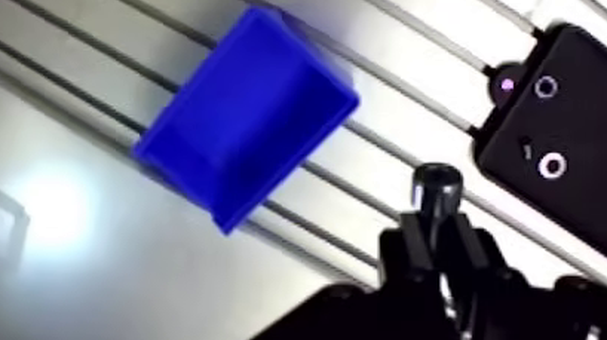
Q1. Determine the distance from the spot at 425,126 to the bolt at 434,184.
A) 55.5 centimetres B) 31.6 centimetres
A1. B) 31.6 centimetres

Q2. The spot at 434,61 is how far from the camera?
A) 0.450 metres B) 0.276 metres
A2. A) 0.450 metres

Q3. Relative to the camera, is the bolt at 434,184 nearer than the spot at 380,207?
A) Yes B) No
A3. A) Yes

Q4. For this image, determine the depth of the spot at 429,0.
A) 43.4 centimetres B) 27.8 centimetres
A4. A) 43.4 centimetres

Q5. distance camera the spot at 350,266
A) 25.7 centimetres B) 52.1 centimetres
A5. B) 52.1 centimetres

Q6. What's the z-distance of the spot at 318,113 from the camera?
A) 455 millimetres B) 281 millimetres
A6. A) 455 millimetres

